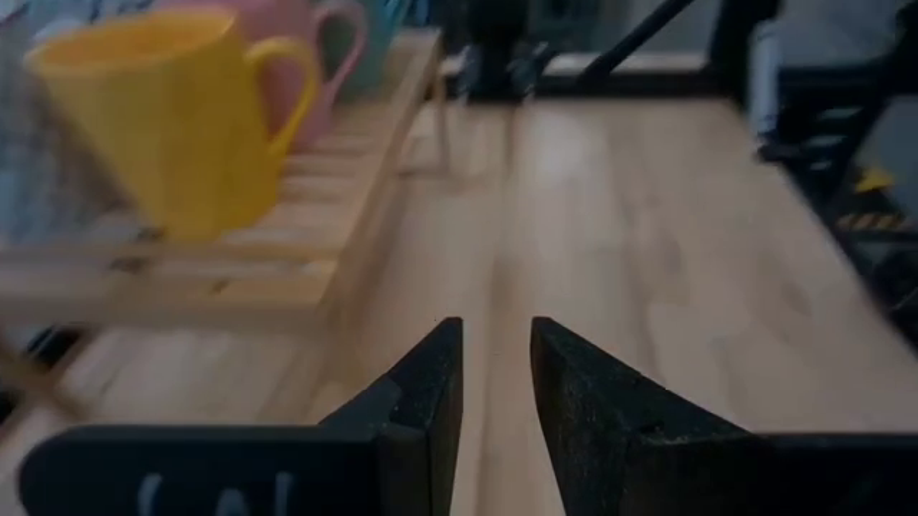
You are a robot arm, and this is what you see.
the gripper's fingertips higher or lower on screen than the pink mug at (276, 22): lower
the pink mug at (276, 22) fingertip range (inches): 10.1
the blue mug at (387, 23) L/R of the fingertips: left
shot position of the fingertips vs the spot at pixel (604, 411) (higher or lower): higher
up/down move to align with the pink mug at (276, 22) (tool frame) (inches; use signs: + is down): -3.8
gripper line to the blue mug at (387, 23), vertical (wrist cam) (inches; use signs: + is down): -4.5
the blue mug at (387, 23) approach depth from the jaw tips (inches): 13.7
